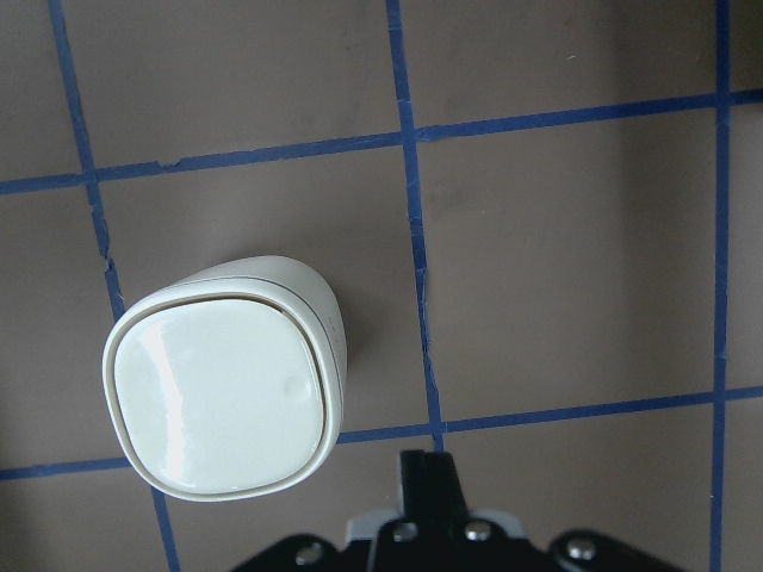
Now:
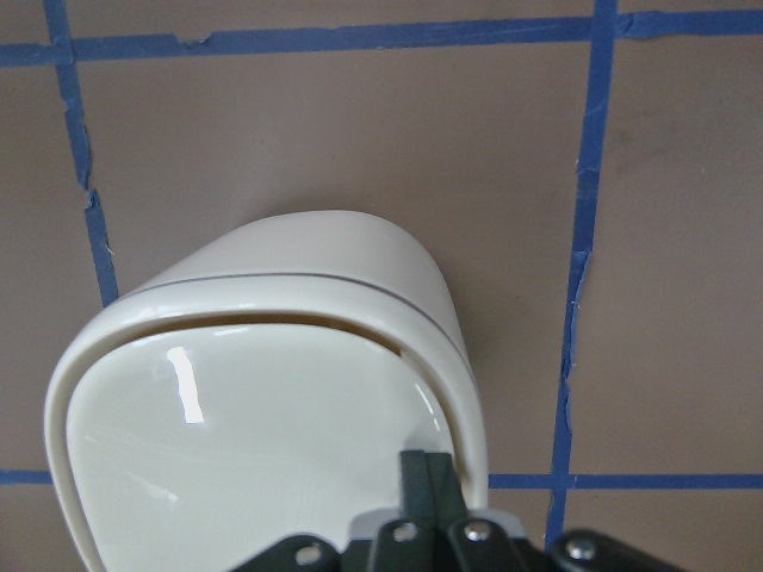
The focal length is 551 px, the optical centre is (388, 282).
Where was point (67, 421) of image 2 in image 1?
[115, 363]
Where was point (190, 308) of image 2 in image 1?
[174, 297]
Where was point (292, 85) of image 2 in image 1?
[230, 184]
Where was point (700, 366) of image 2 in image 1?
[511, 336]
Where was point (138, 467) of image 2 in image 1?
[152, 386]
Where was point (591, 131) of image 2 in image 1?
[412, 195]
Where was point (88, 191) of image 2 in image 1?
[107, 260]
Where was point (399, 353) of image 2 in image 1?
[281, 311]
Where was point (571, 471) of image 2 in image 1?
[442, 419]
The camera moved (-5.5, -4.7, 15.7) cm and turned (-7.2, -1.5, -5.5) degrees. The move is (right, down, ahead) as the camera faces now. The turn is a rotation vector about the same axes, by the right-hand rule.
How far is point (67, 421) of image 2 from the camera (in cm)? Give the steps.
Match in image 1: (115, 363)
Lens distortion: small
With the camera's turn undone = (115, 363) rotated by (7.2, 1.5, 5.5) degrees = (132, 267)
Parallax in y = 267 − 421 = -154 px
Pixels from centre = 267 − 282 = -15 px
Depth = (focal length × move down − pixels from centre × move ahead) / parallax = (551 × (-4.7) − (-15) × 15.7) / (-154) = (-2589.7 − (-235.5)) / (-154) = -2354.2 / (-154) = 15.3 cm
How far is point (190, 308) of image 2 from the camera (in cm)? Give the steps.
Match in image 1: (174, 297)
Lens distortion: small
With the camera's turn undone = (174, 297) rotated by (7.2, 1.5, 5.5) degrees = (192, 208)
Parallax in y = 208 − 308 = -100 px
Pixels from centre = 208 − 282 = -74 px
Depth = (focal length × move down − pixels from centre × move ahead) / parallax = (551 × (-4.7) − (-74) × 15.7) / (-100) = (-2589.7 − (-1161.8)) / (-100) = -1427.9 / (-100) = 14.3 cm
